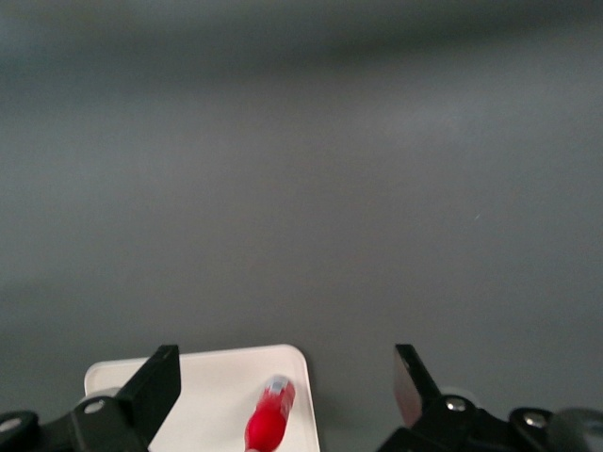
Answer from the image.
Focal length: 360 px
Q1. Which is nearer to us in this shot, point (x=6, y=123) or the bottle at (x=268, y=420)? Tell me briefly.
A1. It looks like the bottle at (x=268, y=420) is nearer.

